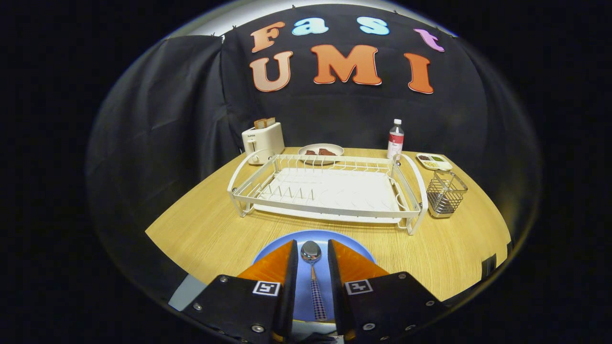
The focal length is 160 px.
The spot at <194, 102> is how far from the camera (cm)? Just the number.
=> 59.0
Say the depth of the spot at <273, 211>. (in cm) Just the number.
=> 34.6
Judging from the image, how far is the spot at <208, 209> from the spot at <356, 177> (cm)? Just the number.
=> 46.3
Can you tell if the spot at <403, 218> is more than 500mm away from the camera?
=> No
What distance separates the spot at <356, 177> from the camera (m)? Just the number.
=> 0.479
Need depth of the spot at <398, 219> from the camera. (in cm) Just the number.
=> 28.5
